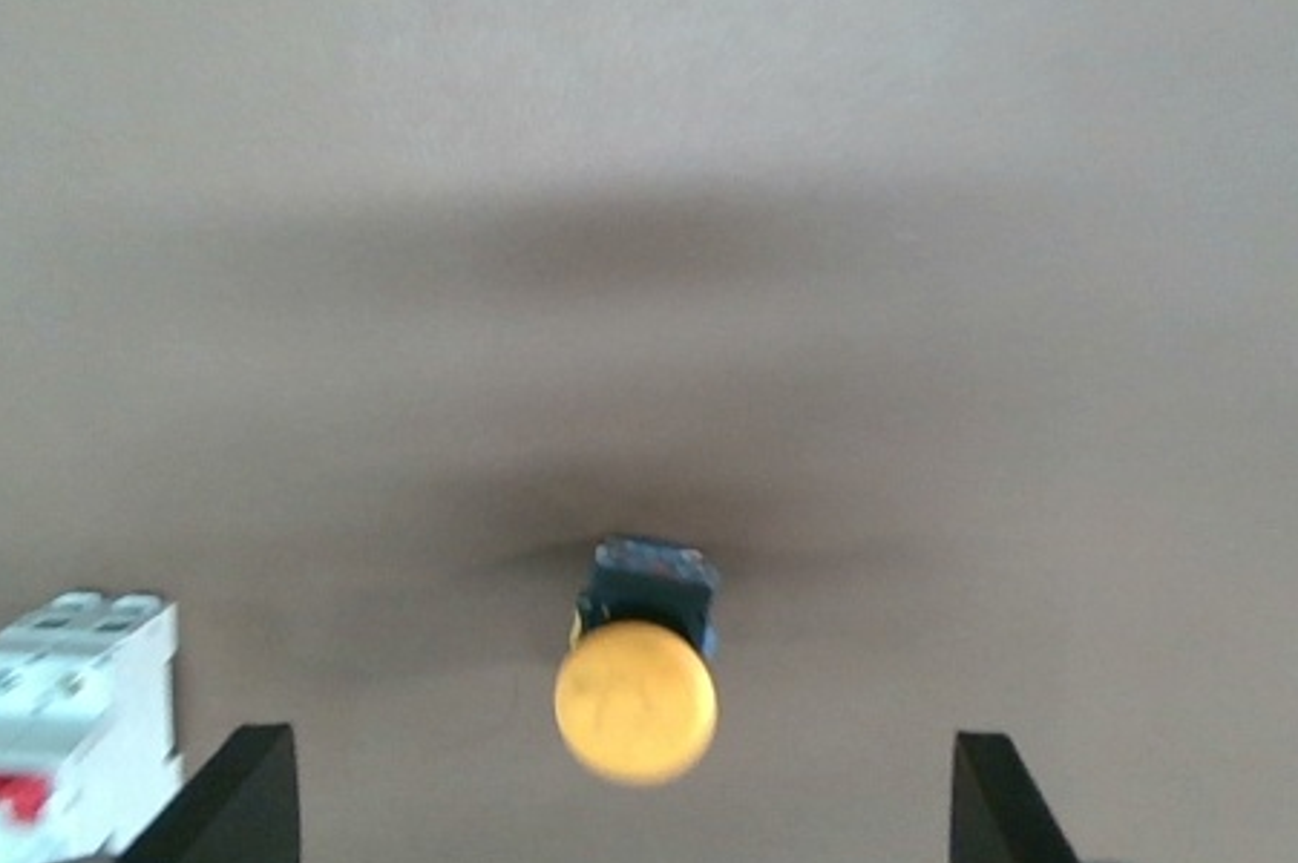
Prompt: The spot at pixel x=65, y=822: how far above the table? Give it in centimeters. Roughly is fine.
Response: About 6 cm

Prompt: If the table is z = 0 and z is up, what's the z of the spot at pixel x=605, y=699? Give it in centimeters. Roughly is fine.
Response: About 7 cm

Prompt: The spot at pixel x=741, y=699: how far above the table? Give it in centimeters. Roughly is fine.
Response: About 0 cm

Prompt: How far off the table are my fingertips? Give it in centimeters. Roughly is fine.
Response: About 17 cm

